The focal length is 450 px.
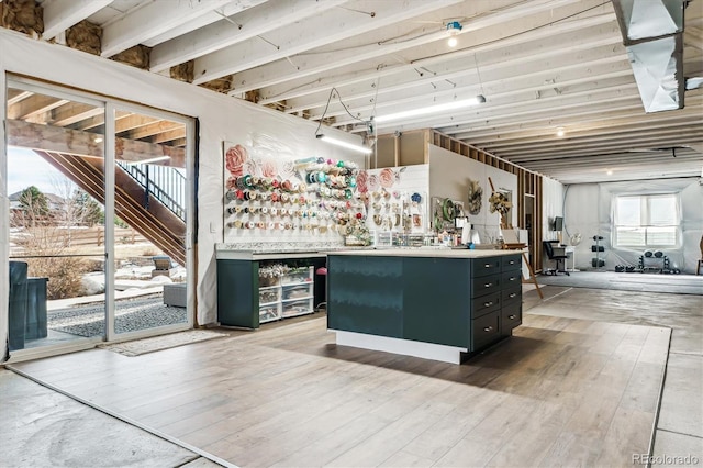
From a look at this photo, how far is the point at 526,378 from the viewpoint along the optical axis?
10.5ft

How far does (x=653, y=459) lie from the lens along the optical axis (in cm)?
206

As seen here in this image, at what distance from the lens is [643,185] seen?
1373 cm

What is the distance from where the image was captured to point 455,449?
214cm

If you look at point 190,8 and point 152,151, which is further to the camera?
point 152,151

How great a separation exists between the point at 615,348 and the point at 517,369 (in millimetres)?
1282

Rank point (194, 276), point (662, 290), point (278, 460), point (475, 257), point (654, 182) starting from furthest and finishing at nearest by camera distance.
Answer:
1. point (654, 182)
2. point (662, 290)
3. point (194, 276)
4. point (475, 257)
5. point (278, 460)

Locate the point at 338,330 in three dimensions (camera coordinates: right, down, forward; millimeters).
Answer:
(-118, 899, 4168)

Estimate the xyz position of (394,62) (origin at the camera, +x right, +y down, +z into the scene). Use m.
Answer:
(0.47, -1.86, 4.83)

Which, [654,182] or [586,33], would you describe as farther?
[654,182]

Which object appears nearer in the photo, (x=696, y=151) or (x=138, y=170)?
(x=138, y=170)

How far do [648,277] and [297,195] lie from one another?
10196 millimetres

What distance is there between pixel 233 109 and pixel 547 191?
36.0 feet

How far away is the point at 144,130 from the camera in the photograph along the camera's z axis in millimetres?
4961

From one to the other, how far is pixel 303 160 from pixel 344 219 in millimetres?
1245

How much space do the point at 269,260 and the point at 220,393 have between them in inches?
102

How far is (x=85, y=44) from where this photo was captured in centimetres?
410

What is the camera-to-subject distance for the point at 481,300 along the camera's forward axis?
3645mm

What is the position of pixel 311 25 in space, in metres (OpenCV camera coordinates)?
(-0.36, -1.88, 4.03)

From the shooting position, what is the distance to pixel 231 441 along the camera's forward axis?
2236 millimetres

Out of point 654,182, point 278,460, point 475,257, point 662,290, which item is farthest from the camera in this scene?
point 654,182

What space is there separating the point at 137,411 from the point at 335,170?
15.7 ft

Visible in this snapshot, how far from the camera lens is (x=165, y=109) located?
15.5 feet
